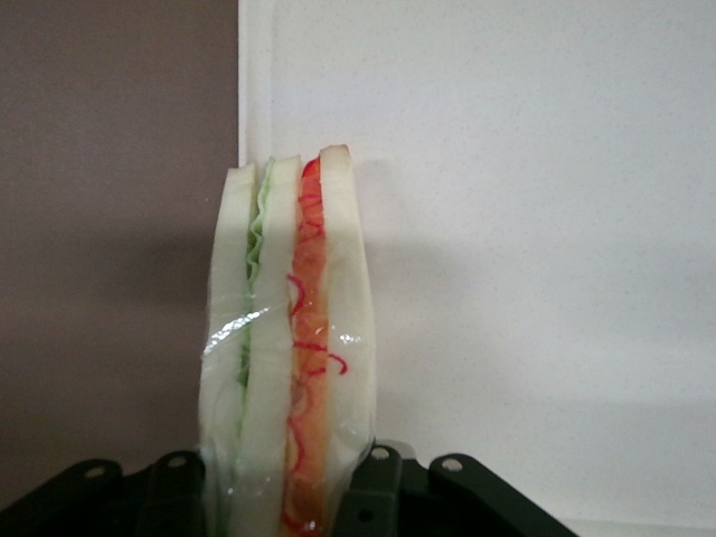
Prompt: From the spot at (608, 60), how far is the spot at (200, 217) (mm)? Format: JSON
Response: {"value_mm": 187}

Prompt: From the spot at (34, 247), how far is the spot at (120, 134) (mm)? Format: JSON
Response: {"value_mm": 68}

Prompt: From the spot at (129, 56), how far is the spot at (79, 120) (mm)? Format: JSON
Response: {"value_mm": 36}

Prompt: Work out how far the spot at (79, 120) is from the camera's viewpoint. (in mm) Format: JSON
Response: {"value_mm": 194}

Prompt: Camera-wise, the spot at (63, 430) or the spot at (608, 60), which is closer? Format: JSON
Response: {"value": "spot at (608, 60)"}

